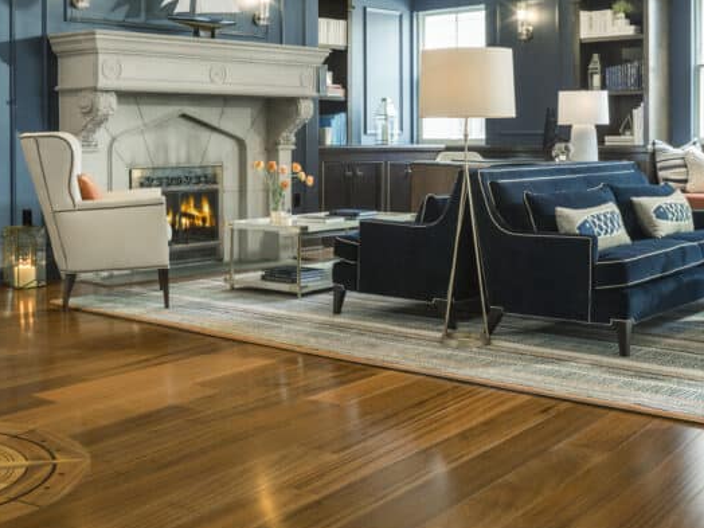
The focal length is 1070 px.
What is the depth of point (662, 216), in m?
5.559
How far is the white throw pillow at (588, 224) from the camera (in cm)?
491.4
